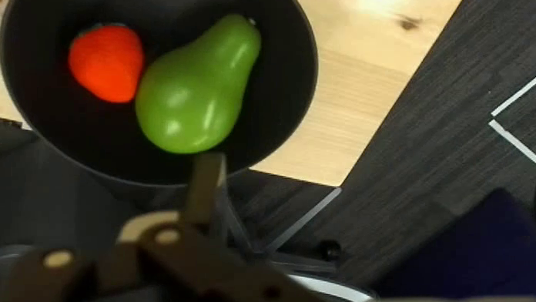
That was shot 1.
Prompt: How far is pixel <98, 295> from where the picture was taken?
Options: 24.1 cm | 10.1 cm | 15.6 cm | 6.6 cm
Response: 10.1 cm

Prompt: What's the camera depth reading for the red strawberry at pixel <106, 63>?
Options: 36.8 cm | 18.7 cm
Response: 36.8 cm

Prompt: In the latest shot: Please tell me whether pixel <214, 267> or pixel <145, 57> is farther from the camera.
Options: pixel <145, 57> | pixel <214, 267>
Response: pixel <145, 57>

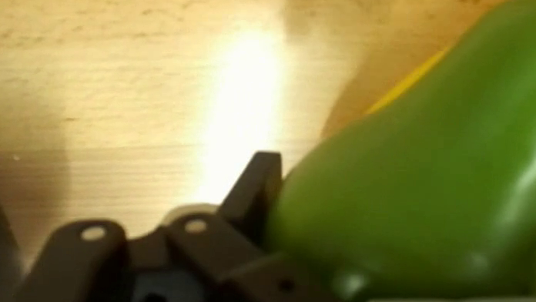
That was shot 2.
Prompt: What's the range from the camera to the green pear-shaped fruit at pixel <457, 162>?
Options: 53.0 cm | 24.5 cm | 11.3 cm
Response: 11.3 cm

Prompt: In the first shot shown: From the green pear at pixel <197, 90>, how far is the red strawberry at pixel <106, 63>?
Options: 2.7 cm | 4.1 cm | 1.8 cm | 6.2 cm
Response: 6.2 cm

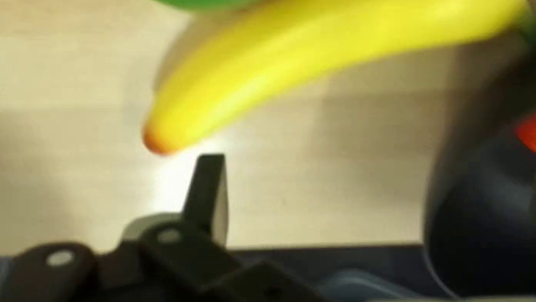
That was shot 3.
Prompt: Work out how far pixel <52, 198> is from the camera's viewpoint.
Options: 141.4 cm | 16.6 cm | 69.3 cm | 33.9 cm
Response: 33.9 cm

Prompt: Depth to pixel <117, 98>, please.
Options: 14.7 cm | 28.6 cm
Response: 28.6 cm

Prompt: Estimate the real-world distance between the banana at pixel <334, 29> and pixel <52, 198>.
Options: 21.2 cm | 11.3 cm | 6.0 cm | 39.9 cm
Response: 21.2 cm

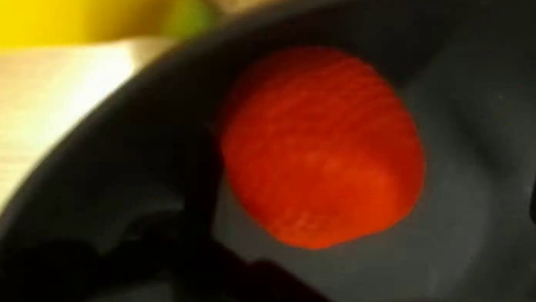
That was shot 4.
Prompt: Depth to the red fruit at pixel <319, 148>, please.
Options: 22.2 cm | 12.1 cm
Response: 12.1 cm

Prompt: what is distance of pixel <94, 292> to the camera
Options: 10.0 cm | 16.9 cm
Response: 10.0 cm

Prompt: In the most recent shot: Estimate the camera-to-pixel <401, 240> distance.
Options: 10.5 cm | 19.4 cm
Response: 19.4 cm

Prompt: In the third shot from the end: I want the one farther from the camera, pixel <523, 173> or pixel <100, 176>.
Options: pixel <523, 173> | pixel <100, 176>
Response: pixel <100, 176>

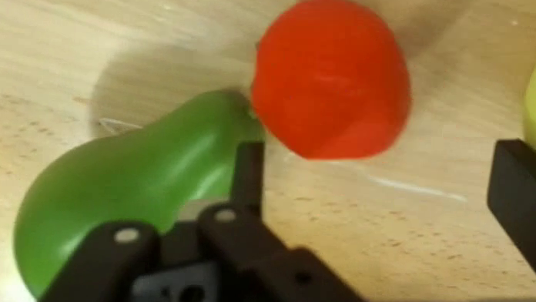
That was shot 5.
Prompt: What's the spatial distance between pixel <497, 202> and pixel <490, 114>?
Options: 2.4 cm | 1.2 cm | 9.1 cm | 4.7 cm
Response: 4.7 cm

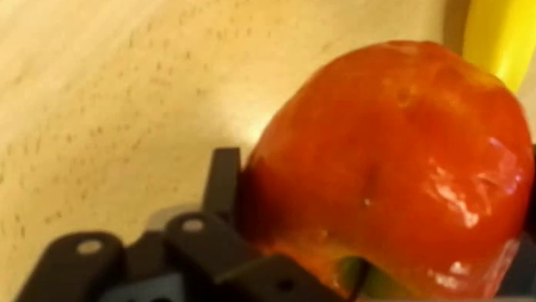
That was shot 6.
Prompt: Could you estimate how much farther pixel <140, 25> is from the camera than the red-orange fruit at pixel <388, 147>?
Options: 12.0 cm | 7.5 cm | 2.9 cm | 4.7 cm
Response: 12.0 cm

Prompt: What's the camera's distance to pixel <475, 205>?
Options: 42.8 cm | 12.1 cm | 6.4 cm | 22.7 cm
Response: 12.1 cm

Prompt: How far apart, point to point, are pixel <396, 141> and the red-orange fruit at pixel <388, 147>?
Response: 0.2 cm

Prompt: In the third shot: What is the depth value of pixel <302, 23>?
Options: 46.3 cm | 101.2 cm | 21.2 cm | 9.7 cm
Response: 21.2 cm

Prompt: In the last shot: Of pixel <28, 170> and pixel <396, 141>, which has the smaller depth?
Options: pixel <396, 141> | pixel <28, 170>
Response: pixel <396, 141>

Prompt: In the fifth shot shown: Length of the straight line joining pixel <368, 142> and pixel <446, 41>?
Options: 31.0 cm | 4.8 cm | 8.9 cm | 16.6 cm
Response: 4.8 cm

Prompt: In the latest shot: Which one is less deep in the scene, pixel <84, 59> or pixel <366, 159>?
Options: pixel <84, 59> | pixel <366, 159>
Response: pixel <366, 159>

